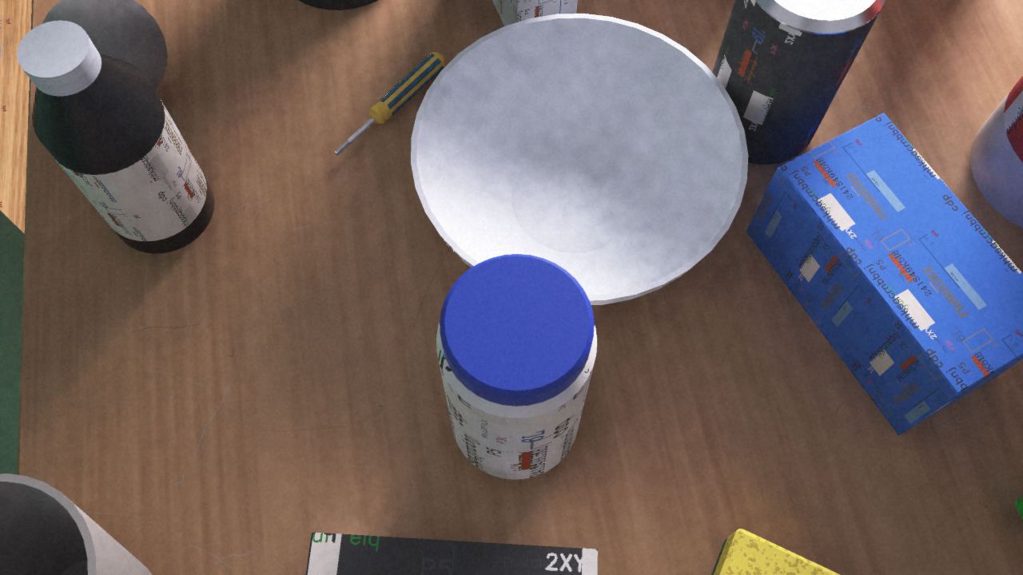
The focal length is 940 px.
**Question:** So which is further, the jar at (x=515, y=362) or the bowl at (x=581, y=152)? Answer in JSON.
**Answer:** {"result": "bowl"}

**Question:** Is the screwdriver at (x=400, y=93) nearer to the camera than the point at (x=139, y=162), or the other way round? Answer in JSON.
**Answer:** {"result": "point at (x=139, y=162)"}

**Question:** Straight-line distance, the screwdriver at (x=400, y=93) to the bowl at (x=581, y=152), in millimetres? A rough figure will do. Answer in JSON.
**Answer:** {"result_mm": 110}

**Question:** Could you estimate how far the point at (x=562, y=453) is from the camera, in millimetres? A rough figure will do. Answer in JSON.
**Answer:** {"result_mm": 444}

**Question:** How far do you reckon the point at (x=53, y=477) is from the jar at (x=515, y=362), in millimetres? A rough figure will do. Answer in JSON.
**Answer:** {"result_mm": 263}

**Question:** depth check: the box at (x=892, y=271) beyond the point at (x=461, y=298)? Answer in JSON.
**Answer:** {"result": true}

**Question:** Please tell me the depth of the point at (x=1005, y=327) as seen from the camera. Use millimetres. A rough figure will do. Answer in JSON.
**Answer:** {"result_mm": 421}

